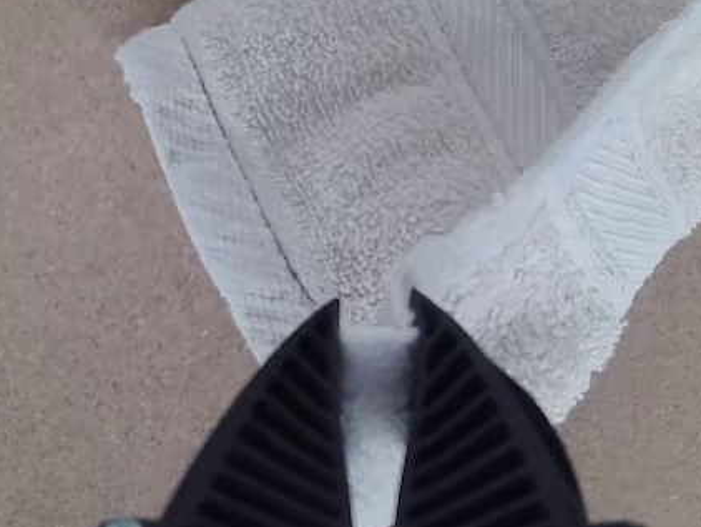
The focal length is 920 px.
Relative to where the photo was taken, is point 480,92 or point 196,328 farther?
point 196,328

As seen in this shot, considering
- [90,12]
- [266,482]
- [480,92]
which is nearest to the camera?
[266,482]

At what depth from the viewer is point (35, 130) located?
0.234 m

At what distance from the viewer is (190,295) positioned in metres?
0.241

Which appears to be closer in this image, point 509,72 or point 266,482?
point 266,482

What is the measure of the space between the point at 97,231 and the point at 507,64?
0.117 m

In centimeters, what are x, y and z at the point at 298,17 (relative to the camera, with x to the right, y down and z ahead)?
(-1.1, -5.3, 19.1)

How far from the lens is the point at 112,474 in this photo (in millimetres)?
241

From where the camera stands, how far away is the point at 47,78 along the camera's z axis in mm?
234

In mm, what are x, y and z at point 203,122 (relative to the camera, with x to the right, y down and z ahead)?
(-31, -29, 189)

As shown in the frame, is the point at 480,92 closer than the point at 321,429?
No

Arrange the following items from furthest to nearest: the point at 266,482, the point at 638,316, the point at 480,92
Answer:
1. the point at 638,316
2. the point at 480,92
3. the point at 266,482

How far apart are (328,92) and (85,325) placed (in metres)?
0.098

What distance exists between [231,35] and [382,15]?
0.108 feet

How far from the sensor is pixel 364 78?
18.9 cm

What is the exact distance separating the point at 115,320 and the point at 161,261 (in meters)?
0.020

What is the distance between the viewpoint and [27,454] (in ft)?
0.779

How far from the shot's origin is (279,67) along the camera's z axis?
189 millimetres

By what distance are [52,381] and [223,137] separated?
0.312ft

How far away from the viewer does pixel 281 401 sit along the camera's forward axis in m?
0.103

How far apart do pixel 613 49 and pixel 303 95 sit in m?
0.069

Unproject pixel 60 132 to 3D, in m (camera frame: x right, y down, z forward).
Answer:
(-0.079, -0.035, 0.235)

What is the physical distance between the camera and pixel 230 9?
0.207m
